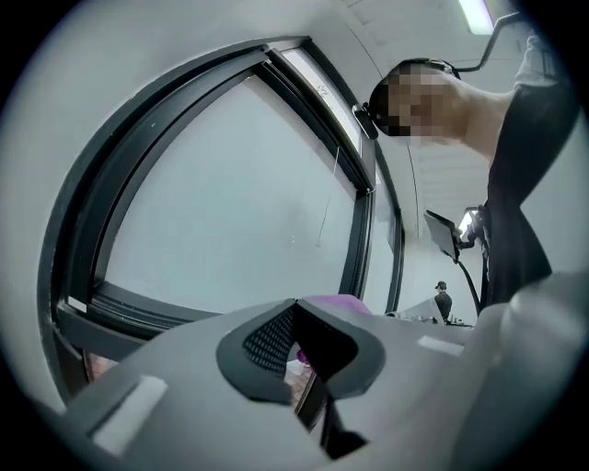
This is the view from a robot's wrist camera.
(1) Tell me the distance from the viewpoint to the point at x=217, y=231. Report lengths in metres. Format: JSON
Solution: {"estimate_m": 0.283}
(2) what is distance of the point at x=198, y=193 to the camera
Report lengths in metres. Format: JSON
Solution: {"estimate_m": 0.252}
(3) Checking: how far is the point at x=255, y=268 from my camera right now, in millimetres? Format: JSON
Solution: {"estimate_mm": 347}
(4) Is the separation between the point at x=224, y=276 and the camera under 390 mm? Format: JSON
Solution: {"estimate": true}
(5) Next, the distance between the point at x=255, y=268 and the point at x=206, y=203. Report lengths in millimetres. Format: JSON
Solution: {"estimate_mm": 195}
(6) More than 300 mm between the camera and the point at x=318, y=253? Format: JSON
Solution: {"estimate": true}
